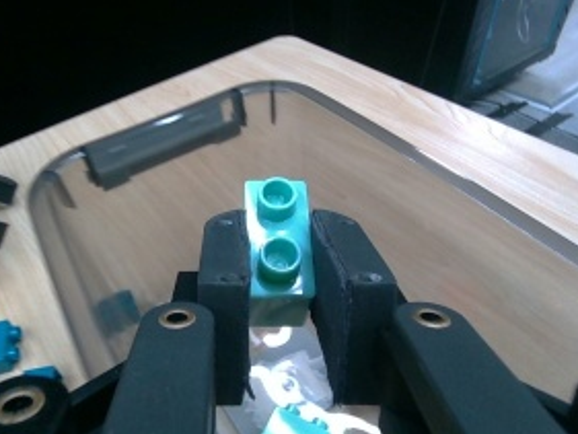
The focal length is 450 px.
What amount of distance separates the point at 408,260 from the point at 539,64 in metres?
2.002

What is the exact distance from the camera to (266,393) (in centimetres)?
25.7

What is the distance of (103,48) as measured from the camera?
102.1cm

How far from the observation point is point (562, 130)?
5.167 ft

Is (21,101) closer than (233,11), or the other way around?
(21,101)

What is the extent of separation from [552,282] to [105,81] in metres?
1.101

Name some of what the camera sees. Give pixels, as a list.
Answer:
- teal two-stud plastic brick (278, 239)
- clear plastic bin (147, 138)

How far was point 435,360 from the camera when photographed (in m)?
0.063

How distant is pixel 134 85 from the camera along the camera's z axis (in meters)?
1.122

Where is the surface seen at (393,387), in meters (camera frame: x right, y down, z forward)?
(0.017, 0.028, 0.075)

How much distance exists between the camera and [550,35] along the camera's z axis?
1.786 m

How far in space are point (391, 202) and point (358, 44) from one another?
4.592 ft

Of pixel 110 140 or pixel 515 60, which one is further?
pixel 515 60

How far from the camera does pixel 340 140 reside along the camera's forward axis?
0.809 ft

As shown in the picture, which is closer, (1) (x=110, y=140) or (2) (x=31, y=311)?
(1) (x=110, y=140)

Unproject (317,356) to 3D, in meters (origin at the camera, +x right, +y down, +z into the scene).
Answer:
(0.017, 0.085, 0.273)

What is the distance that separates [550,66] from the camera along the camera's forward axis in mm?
1890

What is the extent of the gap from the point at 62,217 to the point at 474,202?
0.185 metres
